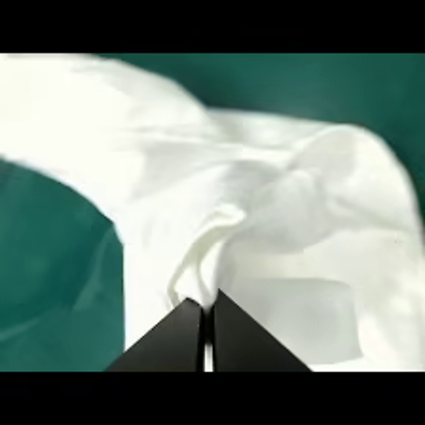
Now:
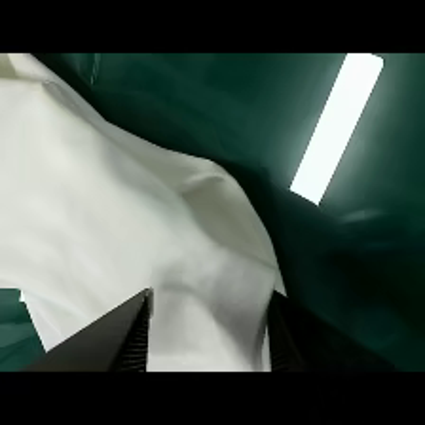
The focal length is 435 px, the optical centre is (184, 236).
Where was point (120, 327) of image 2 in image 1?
on the gripper
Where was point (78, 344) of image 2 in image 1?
on the gripper
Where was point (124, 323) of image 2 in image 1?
on the gripper
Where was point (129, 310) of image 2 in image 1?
on the gripper
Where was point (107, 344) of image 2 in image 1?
on the gripper
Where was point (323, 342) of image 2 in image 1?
on the gripper
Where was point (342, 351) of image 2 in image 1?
on the gripper
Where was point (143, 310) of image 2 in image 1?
on the gripper
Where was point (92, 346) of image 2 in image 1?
on the gripper
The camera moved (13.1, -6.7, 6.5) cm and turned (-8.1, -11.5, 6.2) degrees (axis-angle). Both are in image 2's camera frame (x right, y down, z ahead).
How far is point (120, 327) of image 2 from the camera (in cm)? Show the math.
Same point in image 1: it moves with the camera, so can't triangulate
Estimated depth: about 12.9 cm
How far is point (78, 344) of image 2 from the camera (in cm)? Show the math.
Same point in image 1: it moves with the camera, so can't triangulate
Estimated depth: about 11.6 cm
